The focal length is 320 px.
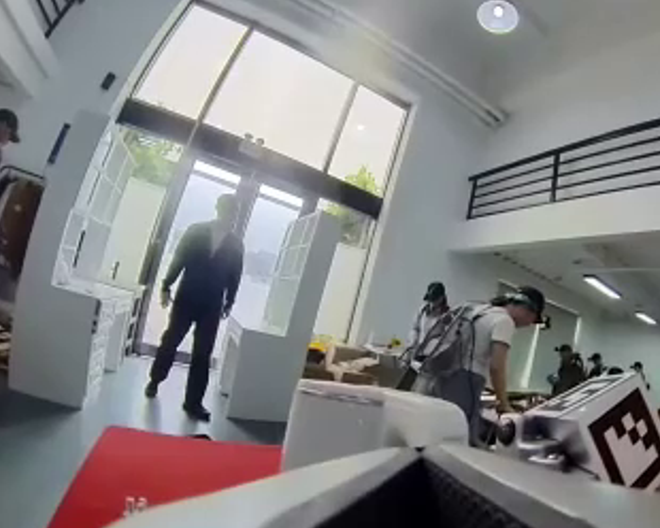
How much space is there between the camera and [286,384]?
2.319m

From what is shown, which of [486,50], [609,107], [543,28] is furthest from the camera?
[486,50]

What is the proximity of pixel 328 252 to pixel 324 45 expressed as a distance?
8.264 ft

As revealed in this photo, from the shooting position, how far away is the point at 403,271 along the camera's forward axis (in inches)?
141.78

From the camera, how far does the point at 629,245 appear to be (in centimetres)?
235.4

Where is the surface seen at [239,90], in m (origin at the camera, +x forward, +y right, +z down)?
(3.302, -1.007, -1.837)

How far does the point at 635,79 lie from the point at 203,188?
4.410 metres

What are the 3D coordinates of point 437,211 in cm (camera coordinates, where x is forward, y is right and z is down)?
(376.9, 129.5, -66.0)

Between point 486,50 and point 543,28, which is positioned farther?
point 486,50

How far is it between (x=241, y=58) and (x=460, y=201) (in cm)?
308.4

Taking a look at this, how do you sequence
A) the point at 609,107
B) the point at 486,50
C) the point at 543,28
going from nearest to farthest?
the point at 609,107 → the point at 543,28 → the point at 486,50

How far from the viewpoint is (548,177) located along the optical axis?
290.1cm

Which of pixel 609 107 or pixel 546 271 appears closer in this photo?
pixel 609 107

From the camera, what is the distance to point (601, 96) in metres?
2.378

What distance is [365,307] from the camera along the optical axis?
3.428 metres

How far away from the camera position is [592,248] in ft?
8.680

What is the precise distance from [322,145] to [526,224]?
237.9 cm

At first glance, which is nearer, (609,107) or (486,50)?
(609,107)

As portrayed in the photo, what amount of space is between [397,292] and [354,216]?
999 millimetres

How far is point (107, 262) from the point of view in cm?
285.0

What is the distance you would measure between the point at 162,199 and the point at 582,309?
6218mm

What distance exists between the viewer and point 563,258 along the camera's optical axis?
3.281 metres

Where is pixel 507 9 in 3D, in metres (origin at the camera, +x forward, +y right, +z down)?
(2.565, 1.675, -2.729)
